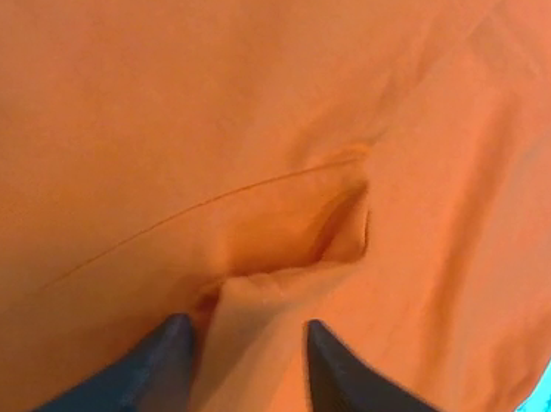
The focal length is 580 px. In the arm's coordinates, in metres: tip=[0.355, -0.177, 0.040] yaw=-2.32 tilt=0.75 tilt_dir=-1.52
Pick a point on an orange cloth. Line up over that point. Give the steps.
Orange cloth: at (393, 121)
Where the gripper would land: (213, 308)
Error right in the picture ≈ 0.069 m
Error up in the picture ≈ 0.046 m
Picture right, in the arm's axes = (cos(yaw), sin(yaw)) = (cos(-2.32), sin(-2.32)) = (-0.681, -0.732)
Picture up, in the arm's axes = (-sin(yaw), cos(yaw)) = (0.732, -0.681)
Move = error right * picture right + error up * picture up = 0.069 * (-0.681, -0.732) + 0.046 * (0.732, -0.681) = (-0.013, -0.082) m
Goal = tip + move = (0.355, -0.177) + (-0.013, -0.082) = (0.342, -0.259) m
Length of the move = sqrt((-0.013)^2 + (-0.082)^2) = 0.083 m
Lined up already (within 0.02 m)? 0.083 >= 0.02, so no
